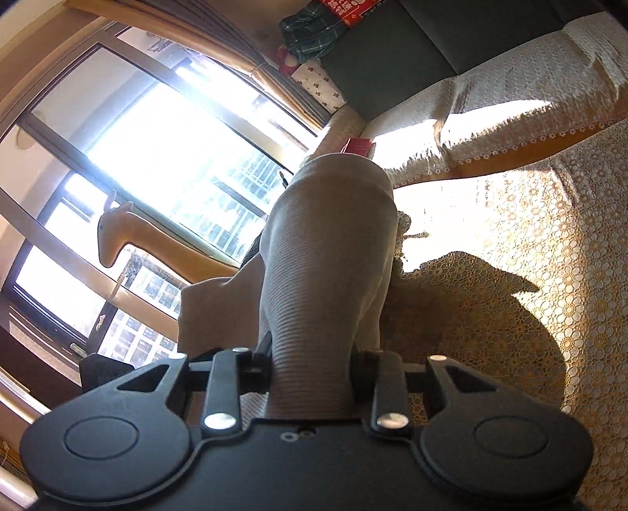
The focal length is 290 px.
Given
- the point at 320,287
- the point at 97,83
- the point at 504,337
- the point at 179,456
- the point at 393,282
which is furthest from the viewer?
the point at 97,83

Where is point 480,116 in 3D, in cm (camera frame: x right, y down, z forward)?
(51.1, -45.5, 67.9)

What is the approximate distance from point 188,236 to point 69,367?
1.682 meters

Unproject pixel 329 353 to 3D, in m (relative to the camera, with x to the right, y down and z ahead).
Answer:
(0.007, 0.028, 0.093)

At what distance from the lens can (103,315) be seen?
7.123 feet

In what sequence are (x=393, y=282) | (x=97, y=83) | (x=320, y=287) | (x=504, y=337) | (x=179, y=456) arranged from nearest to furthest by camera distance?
(x=179, y=456) < (x=320, y=287) < (x=504, y=337) < (x=393, y=282) < (x=97, y=83)

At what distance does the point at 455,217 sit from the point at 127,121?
9.217 ft

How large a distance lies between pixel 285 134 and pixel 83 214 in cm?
217.2

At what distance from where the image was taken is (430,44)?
93.0cm

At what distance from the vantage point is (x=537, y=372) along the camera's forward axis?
25.5cm

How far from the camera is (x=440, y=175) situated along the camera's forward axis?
0.873 m

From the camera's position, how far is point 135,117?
2.103 metres

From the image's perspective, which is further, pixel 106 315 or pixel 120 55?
pixel 106 315

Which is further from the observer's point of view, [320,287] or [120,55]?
[120,55]

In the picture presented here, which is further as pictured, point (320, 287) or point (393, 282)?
point (393, 282)

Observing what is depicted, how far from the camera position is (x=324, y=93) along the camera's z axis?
4.725 ft

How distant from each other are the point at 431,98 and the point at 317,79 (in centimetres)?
68.7

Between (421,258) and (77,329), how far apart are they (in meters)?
2.897

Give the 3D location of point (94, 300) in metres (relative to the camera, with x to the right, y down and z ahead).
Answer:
(-2.016, 0.291, 2.193)

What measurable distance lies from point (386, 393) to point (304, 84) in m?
1.723

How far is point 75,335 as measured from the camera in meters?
2.016

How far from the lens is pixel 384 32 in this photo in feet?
3.309

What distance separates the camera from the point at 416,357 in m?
0.426
